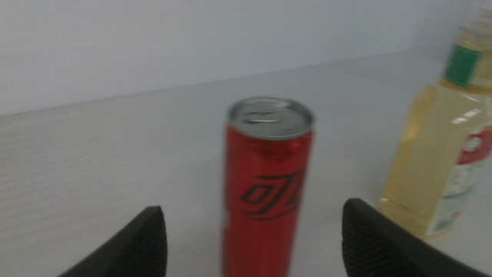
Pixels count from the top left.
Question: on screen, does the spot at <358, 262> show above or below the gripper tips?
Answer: In the image, the spot at <358, 262> is below the gripper tips.

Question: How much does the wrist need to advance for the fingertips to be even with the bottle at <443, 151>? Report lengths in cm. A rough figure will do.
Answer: Approximately 16cm.

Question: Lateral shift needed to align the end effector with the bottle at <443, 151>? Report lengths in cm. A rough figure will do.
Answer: About 15cm to the right.

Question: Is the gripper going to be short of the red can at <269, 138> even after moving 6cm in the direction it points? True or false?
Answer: true

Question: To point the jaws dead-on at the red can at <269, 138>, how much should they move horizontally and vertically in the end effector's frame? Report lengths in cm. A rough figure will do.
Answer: That's 1cm to the right and 0cm up.

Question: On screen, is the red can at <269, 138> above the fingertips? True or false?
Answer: True.

